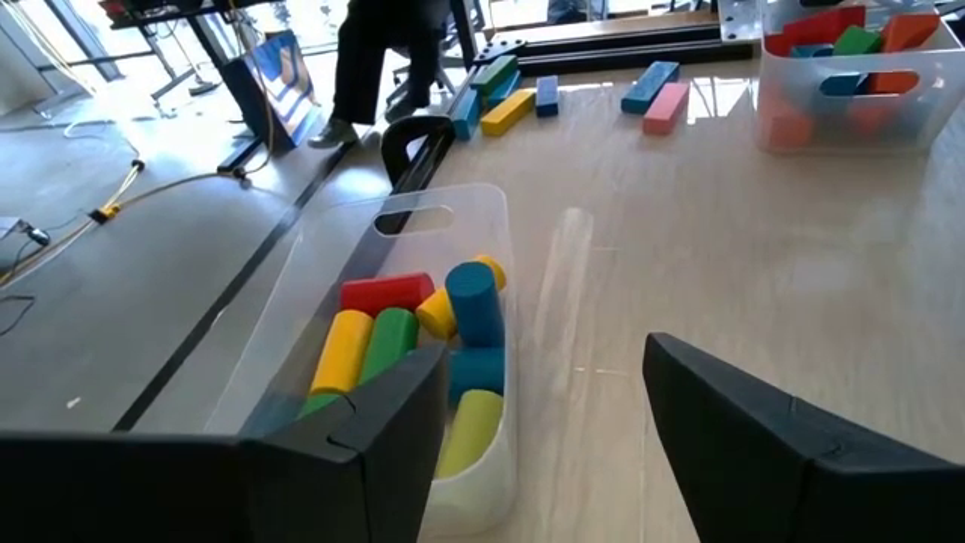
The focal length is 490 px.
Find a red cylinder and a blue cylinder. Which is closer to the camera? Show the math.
Red cylinder: pixel (400, 291), depth ≈ 34.3 cm
Blue cylinder: pixel (471, 279), depth ≈ 28.4 cm
Compare the depths: 28.4 < 34.3
Answer: blue cylinder
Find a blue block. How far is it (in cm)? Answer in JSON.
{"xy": [661, 73], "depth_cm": 52.3}
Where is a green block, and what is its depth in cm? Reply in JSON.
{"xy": [860, 42], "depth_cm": 41.8}
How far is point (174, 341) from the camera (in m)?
1.76
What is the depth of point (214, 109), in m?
3.31
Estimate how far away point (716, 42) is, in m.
0.54
